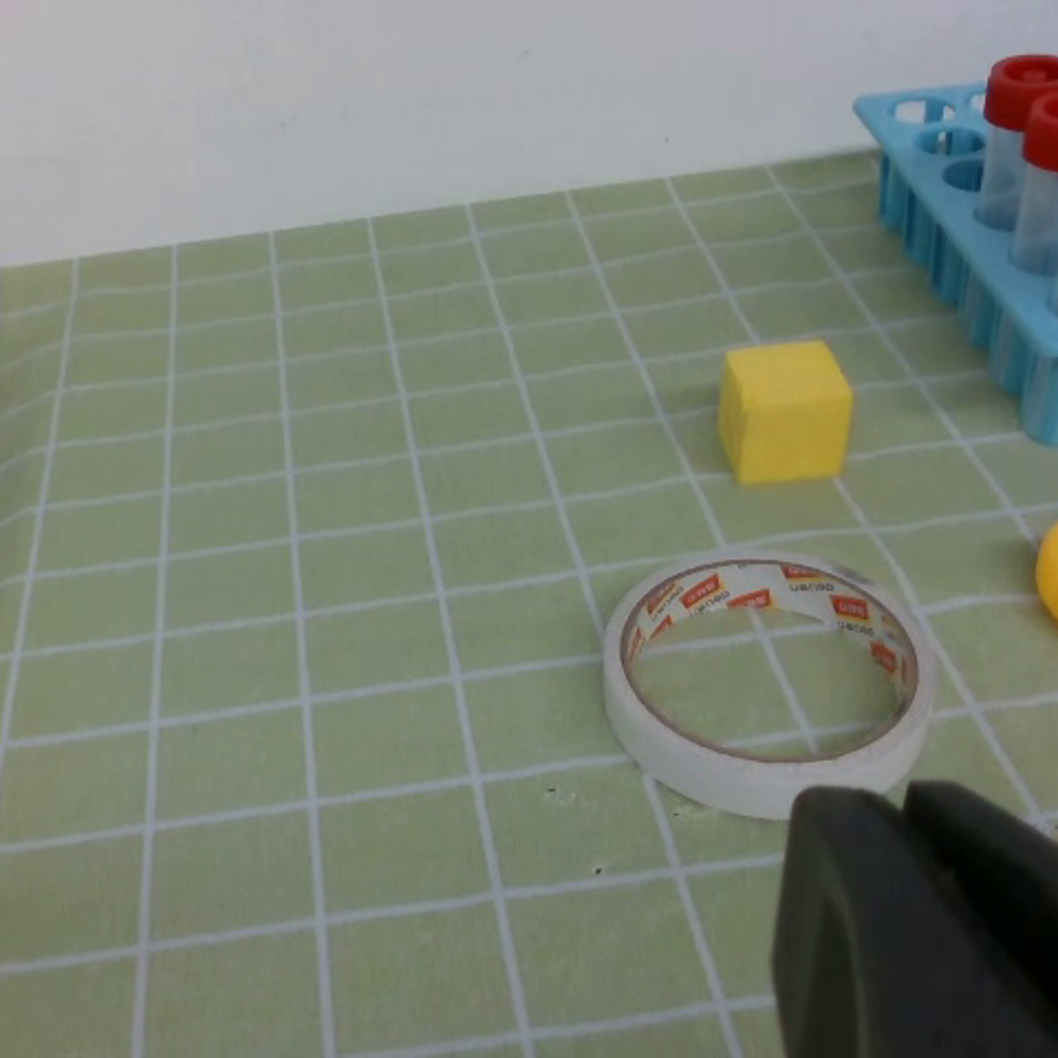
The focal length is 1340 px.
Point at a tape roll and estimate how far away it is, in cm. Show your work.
Pixel: (732, 781)
Edge pixels: (605, 686), (933, 686)
Size in the image = 933 - 605 = 328 px
Actual size ≈ 9.9 cm
Distance = focal length · actual size / size in the image = 1340 · 9.9 / 328 = 40.4 cm
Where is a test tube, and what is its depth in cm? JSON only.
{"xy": [1021, 78], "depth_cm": 52.8}
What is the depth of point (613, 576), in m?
0.49
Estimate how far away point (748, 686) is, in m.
0.45
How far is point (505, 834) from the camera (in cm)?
40.9
